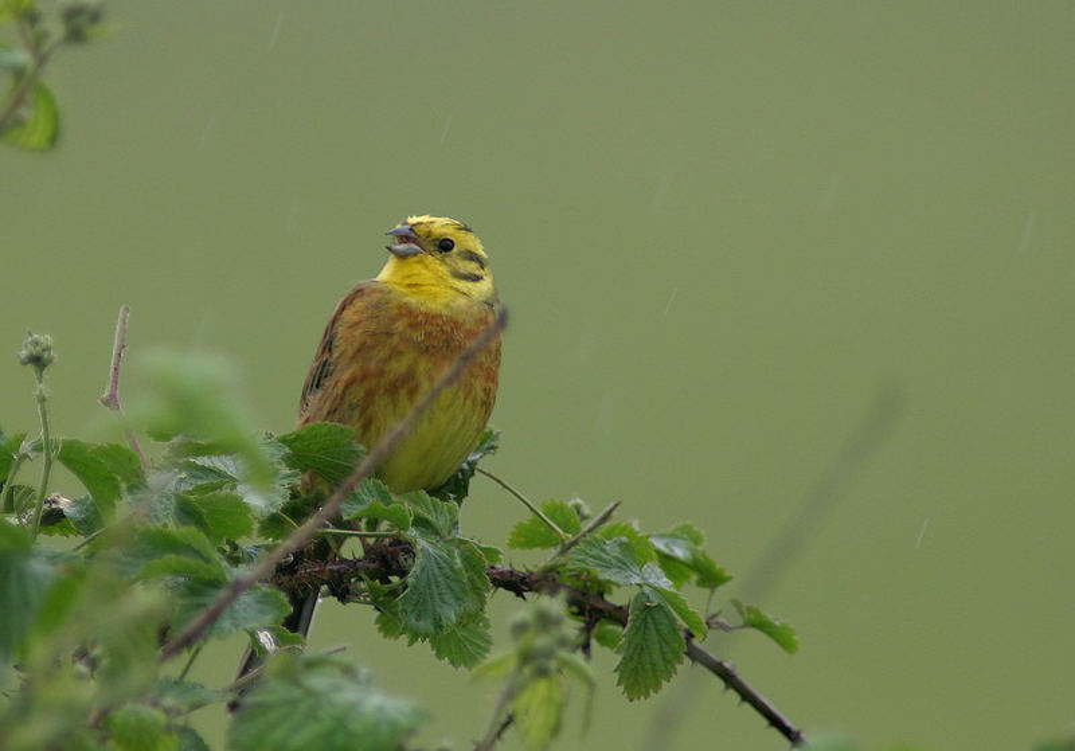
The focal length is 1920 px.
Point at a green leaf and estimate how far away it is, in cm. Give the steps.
Location: (204, 410)
Opposite edges: (151, 356), (274, 478)
Apparent size = √((274 - 151)² + (478 - 356)²) = 173 px
Actual size ≈ 4.2 cm
Distance = focal length · actual size / apparent size = 1920 · 4.2 / 173 = 46.6 cm
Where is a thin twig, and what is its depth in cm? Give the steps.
Location: (333, 499)
Opposite edges: (161, 660), (505, 311)
Apparent size = √((505 - 161)² + (660 - 311)²) = 490 px
Actual size ≈ 12.6 cm
Distance = focal length · actual size / apparent size = 1920 · 12.6 / 490 = 49.4 cm
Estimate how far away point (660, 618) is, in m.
0.70
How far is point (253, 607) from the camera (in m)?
0.59
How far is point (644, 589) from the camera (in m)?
0.71
